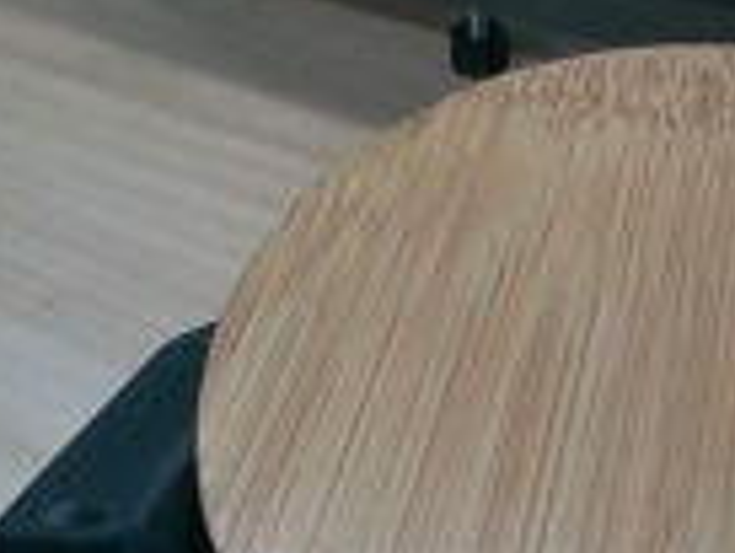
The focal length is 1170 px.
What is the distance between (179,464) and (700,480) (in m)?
0.033

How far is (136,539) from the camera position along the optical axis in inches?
2.79

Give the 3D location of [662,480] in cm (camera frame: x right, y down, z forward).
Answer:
(1.8, 1.2, 6.8)

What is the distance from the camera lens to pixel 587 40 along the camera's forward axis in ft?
0.965

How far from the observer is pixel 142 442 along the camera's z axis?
3.16 inches

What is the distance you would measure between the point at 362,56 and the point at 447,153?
249 millimetres

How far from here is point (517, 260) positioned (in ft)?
0.272

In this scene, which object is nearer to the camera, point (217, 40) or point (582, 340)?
point (582, 340)

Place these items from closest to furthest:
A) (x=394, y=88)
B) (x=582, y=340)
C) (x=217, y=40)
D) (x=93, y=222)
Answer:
(x=582, y=340), (x=93, y=222), (x=394, y=88), (x=217, y=40)

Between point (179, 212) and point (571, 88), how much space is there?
0.688 ft

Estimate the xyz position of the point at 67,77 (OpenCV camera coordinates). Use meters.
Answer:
(-0.081, -0.055, 0.345)

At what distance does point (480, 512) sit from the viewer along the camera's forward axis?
6.8 cm

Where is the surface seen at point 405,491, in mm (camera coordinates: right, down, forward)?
(2, 13, 70)

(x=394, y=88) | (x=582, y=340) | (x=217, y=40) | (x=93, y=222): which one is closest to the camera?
(x=582, y=340)

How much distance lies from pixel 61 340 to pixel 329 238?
0.194m

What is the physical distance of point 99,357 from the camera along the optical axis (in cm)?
26.5

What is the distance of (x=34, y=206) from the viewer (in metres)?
0.306

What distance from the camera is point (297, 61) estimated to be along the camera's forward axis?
1.104 ft

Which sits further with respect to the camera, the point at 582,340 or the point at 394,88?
the point at 394,88

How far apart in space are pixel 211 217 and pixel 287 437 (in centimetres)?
22.2

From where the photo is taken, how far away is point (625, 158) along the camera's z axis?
0.292 ft

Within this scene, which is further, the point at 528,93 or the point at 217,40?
the point at 217,40

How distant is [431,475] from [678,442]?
0.015m
